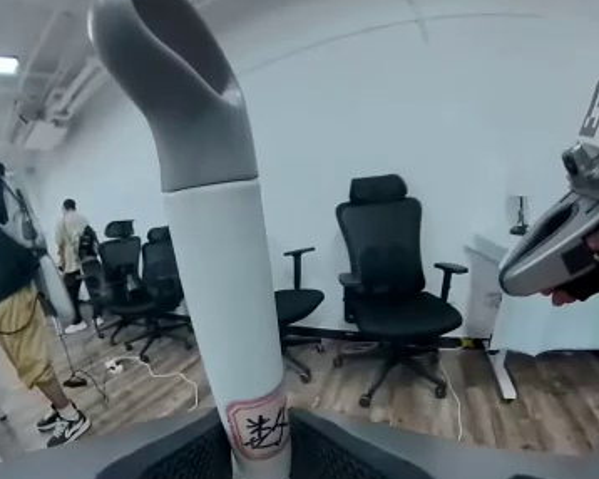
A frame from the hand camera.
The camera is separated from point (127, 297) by 2.01 m.
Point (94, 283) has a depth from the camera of 2.07 m.
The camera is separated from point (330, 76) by 1.68 m.
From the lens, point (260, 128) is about 1.90 m away.
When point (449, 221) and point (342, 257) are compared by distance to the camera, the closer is point (449, 221).
